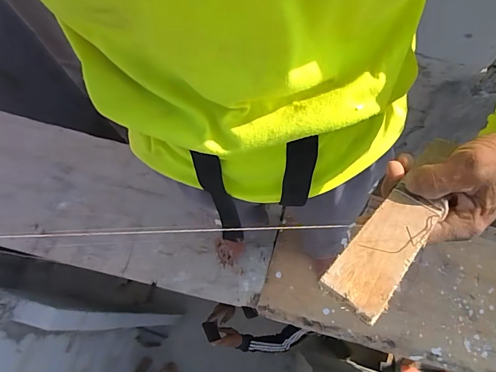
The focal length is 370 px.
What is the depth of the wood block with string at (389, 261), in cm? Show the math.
Endpoints: (444, 198), (354, 311)
Actual size ≈ 9.9 cm
Apparent size = √((444 - 354)² + (311 - 198)²) = 144 px
Distance from the camera = focal length × actual size / apparent size = 370 × 9.9 / 144 = 25.4 cm
